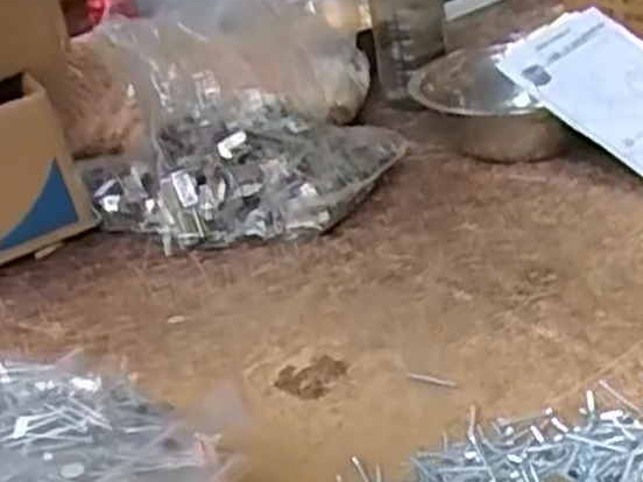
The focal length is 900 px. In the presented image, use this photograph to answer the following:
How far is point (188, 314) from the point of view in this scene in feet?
2.296

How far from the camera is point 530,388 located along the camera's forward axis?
21.36 inches

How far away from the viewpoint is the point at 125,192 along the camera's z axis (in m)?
0.838

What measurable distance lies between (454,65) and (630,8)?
7.44 inches

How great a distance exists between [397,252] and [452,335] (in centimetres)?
13.9

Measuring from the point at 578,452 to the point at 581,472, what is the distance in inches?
0.42

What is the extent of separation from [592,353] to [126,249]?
43.7 cm

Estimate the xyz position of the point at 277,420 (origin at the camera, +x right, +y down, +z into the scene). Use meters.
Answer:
(-0.027, 0.112, 0.555)

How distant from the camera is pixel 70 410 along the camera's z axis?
44.4 cm

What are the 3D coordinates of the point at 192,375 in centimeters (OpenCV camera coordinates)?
(-8.8, 9.4, 62.8)

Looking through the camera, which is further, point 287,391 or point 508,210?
point 508,210

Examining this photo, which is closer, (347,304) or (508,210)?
(347,304)

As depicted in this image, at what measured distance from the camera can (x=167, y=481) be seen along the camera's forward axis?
403 millimetres

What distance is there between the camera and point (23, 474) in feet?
1.347

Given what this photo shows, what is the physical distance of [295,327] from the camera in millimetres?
662

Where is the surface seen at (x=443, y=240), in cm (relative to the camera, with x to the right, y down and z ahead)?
(10.2, 0.0, 74.3)

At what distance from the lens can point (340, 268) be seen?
2.407 feet

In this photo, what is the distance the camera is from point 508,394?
0.541m

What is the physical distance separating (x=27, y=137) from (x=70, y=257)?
0.107 metres

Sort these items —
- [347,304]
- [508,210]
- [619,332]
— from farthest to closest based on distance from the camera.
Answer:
[508,210] → [347,304] → [619,332]

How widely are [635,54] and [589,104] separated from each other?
99mm

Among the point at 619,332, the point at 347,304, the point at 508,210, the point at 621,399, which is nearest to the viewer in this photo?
the point at 621,399

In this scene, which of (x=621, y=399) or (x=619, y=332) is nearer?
(x=621, y=399)
